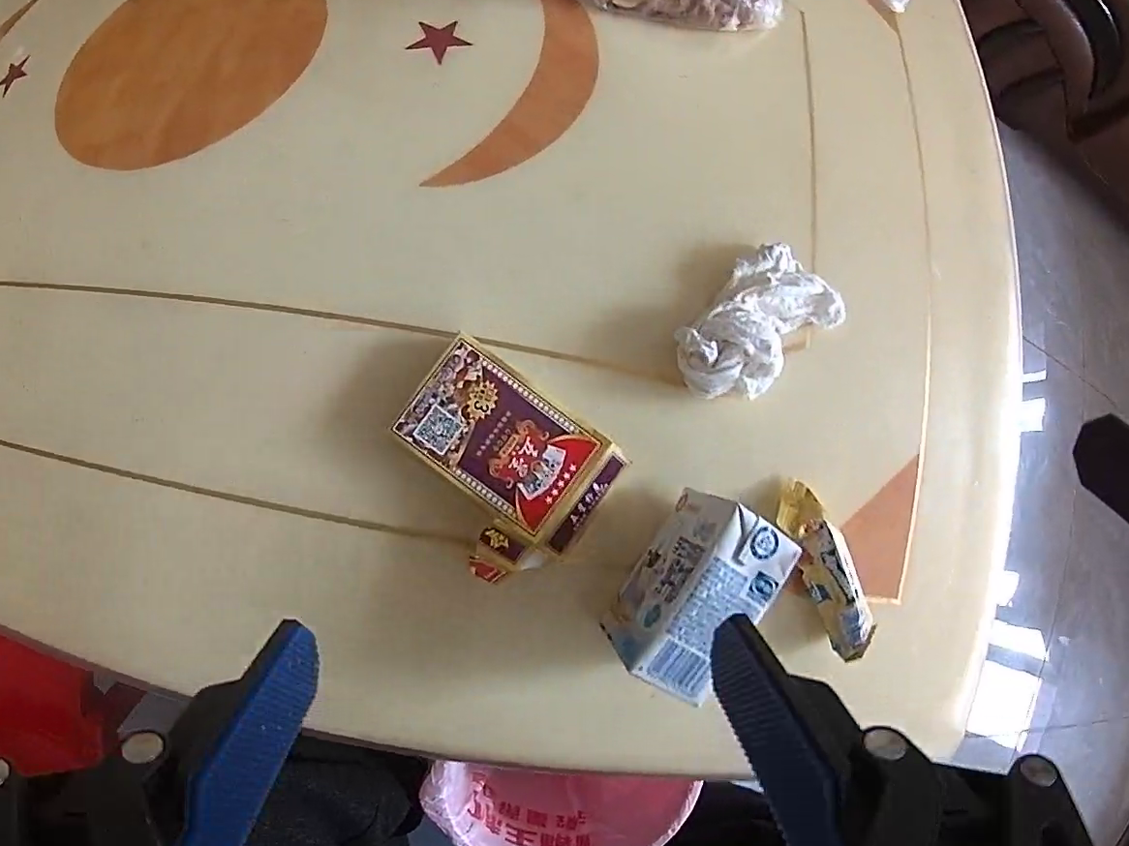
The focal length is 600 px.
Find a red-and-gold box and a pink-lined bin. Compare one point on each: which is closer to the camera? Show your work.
Red-and-gold box: pixel (510, 451), depth: about 26.5 cm
Pink-lined bin: pixel (559, 819), depth: about 58.7 cm
Compare the depths: 26.5 < 58.7
Answer: red-and-gold box
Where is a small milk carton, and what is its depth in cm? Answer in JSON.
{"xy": [699, 596], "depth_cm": 22.7}
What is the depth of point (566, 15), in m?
0.290
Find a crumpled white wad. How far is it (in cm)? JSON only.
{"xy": [752, 325], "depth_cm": 26.9}
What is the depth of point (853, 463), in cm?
30.7
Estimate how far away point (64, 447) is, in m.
0.264
